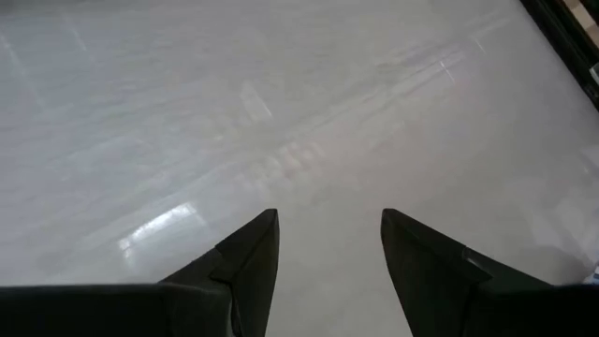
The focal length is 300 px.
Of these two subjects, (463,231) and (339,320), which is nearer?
(339,320)

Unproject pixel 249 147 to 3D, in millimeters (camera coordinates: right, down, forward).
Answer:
(-40, -18, 231)

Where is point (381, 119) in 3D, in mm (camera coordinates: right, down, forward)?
(76, -50, 292)

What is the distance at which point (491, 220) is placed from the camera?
30.4 centimetres

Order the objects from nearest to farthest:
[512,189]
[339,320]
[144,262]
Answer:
[144,262], [339,320], [512,189]

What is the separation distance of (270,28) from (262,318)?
0.851 feet

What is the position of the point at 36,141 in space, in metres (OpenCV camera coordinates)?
(-0.162, -0.018, 0.183)

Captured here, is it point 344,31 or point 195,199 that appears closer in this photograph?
point 195,199

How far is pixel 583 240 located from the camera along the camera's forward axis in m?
0.350

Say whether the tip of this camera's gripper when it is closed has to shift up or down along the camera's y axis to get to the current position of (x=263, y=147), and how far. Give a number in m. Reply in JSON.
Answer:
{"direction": "up", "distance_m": 0.038}

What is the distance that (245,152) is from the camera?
22.9 centimetres

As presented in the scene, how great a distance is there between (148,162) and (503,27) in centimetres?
51.2

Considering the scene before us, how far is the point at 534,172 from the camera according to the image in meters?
0.357

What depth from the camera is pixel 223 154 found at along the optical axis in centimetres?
22.2

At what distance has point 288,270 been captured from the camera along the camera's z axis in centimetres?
21.4

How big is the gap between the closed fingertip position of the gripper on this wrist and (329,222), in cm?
12.9

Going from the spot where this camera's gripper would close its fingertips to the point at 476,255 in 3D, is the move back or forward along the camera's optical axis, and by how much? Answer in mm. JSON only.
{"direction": "back", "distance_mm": 39}

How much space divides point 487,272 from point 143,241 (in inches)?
7.35

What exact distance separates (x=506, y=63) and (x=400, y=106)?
22.9cm

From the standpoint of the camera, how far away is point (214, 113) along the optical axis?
0.230 meters

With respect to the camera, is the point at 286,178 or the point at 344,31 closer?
the point at 286,178

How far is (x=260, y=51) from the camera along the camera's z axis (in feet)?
0.868

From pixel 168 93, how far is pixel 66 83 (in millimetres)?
62

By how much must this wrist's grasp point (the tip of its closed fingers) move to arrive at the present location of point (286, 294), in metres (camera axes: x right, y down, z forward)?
(-0.021, 0.066, 0.099)

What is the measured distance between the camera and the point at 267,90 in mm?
254

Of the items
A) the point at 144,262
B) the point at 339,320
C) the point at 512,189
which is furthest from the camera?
the point at 512,189

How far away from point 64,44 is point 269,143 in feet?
0.511
